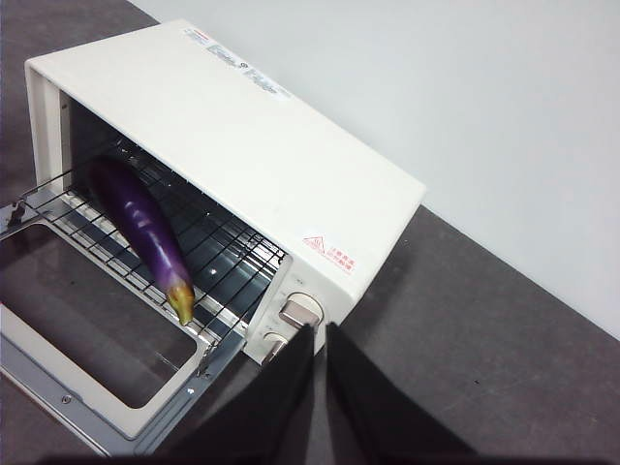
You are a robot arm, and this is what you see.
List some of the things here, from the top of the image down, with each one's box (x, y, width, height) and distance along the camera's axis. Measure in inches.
- white toaster oven: [0, 20, 424, 434], 14.7 in
- purple eggplant: [88, 158, 107, 168], 17.0 in

